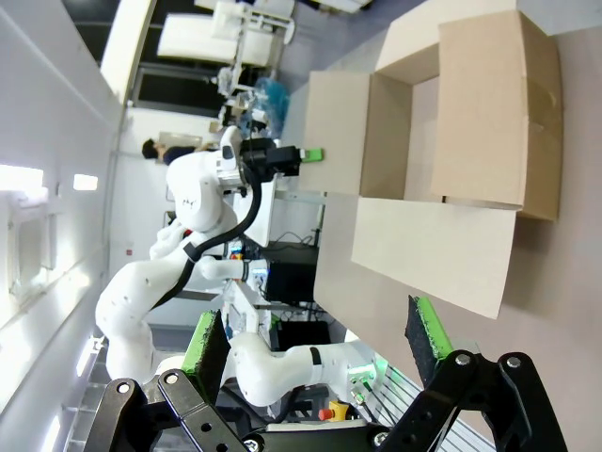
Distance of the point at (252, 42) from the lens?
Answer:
The camera sees the point at (252, 42) at a depth of 3.90 metres.
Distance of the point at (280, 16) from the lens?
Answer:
The camera sees the point at (280, 16) at a depth of 3.66 metres.
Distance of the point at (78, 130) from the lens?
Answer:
The camera sees the point at (78, 130) at a depth of 2.81 metres.
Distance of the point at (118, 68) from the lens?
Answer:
The camera sees the point at (118, 68) at a depth of 3.92 metres.
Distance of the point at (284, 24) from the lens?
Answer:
The camera sees the point at (284, 24) at a depth of 3.73 metres.
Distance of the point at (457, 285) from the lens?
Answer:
The camera sees the point at (457, 285) at a depth of 0.39 metres.
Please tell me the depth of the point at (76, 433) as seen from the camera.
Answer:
The range from the camera to the point at (76, 433) is 2.57 metres.
